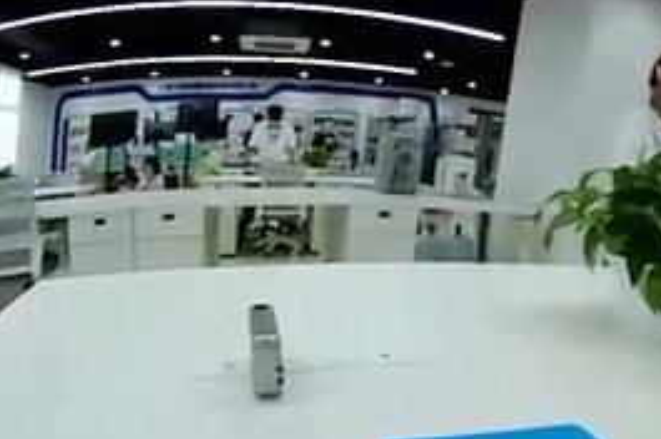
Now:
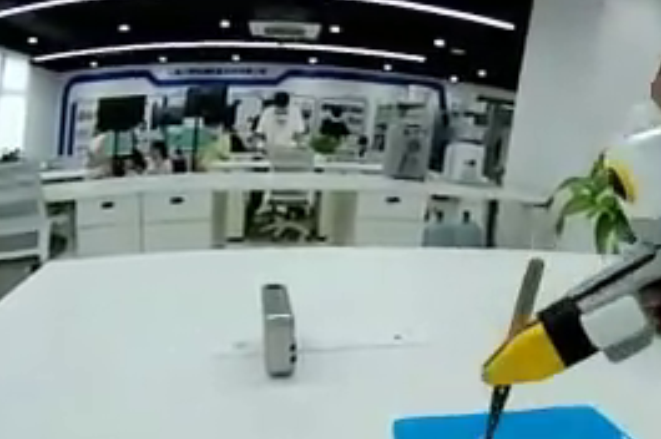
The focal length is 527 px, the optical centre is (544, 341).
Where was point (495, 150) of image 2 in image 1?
[486, 162]
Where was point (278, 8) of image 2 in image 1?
[268, 22]
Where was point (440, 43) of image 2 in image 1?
[430, 56]
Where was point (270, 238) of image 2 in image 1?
[263, 253]
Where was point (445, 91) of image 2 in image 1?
[435, 103]
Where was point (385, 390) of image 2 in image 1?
[372, 410]
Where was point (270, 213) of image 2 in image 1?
[263, 228]
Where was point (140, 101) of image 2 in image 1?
[133, 116]
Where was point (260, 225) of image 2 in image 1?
[253, 241]
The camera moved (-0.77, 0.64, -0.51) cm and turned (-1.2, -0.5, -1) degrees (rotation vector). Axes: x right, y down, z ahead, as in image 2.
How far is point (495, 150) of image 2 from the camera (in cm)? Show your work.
In image 1: (486, 162)
Lens distortion: too large to triangulate
Depth ~ 493.1 cm
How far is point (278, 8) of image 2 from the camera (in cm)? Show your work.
In image 1: (268, 22)
Lens distortion: too large to triangulate
Depth ~ 408.2 cm
